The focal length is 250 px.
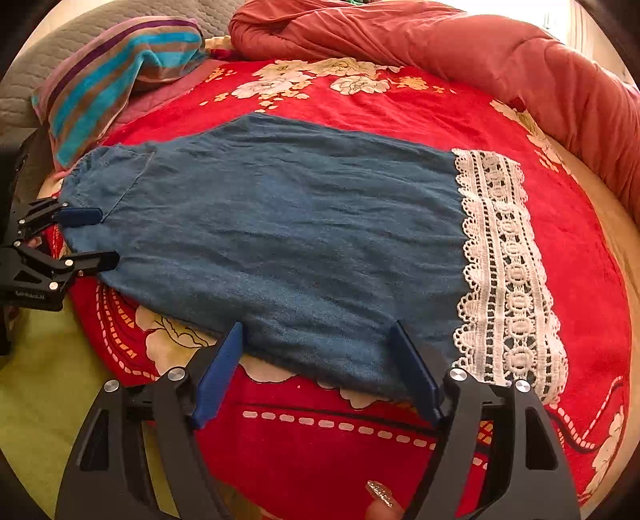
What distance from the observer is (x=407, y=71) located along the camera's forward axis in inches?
15.44

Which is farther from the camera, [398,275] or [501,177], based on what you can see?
[501,177]

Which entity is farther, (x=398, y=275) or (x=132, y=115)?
(x=132, y=115)

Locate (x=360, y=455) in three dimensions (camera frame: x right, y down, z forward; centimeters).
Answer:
(1.8, 8.3, 8.0)

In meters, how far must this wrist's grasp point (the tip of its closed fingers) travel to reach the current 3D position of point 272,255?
0.048

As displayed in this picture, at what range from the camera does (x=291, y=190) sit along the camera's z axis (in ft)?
0.543

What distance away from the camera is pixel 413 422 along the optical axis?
86mm

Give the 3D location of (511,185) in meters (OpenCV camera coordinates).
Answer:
(0.156, -0.062, 0.145)

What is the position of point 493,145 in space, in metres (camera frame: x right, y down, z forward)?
(0.218, -0.147, 0.221)

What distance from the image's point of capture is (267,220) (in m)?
0.146

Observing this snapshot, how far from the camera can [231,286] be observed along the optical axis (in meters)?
0.121

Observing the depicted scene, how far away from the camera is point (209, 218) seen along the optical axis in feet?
0.494

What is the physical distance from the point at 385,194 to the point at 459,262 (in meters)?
0.066

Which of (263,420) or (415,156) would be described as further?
(415,156)

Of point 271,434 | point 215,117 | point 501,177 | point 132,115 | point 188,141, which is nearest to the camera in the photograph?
point 271,434

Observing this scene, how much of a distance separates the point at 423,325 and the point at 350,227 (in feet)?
0.223

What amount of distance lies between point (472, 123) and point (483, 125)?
0.060ft

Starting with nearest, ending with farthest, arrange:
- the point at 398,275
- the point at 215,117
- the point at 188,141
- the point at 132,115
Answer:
the point at 398,275 < the point at 188,141 < the point at 215,117 < the point at 132,115

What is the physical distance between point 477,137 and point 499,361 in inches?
11.03

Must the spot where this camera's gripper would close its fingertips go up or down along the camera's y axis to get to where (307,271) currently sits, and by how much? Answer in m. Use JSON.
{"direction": "up", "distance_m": 0.032}

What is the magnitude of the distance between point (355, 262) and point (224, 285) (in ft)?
0.229

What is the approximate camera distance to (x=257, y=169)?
0.583ft

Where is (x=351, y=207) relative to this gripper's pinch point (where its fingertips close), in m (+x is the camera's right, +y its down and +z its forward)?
(0.020, -0.071, 0.022)

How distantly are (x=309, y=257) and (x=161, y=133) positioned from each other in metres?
0.382

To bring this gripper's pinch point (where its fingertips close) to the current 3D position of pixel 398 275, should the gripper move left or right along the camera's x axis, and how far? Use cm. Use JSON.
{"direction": "right", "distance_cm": 4.0}

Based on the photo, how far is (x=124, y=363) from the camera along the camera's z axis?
4.38 inches

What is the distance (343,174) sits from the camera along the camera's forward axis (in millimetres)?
172
